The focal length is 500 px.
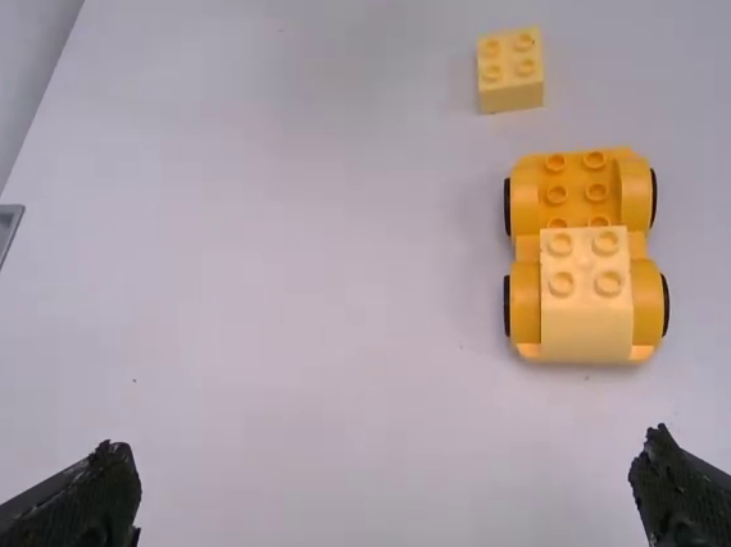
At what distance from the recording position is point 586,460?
0.637 feet

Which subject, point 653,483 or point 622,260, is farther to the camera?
point 622,260

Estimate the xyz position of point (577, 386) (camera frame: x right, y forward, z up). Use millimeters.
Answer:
(89, 205, -47)

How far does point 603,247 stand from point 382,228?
11.3 cm

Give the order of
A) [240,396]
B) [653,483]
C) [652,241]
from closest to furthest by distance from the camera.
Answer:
1. [653,483]
2. [652,241]
3. [240,396]

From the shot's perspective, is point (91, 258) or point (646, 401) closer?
point (646, 401)

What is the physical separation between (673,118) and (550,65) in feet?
0.225

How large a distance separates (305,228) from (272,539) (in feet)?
0.506

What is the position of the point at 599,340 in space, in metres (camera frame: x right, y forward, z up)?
(0.087, 0.183, -0.025)

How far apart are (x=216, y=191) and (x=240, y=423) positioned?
5.52 inches

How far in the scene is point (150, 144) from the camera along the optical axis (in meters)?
0.339

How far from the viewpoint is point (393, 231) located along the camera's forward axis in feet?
0.851

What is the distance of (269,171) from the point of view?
0.299 m

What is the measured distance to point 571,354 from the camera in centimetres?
19.1

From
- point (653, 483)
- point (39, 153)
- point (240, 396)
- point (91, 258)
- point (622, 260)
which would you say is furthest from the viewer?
point (39, 153)

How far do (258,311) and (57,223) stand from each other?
17.5cm

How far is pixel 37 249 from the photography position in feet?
1.097

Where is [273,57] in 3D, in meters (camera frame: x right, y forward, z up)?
(-0.060, 0.335, 0.143)

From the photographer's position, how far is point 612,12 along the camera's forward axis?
0.269m

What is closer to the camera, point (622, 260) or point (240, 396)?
point (622, 260)

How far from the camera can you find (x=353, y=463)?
0.727 ft

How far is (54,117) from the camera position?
15.05 inches

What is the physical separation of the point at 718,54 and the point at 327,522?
28.8 centimetres
